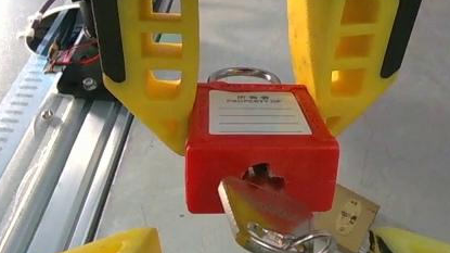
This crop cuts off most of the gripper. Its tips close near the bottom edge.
Q: Is the red padlock near (246, 126) positioned less than 0.6 inches from the arm's fingertips? True or false?
A: False.
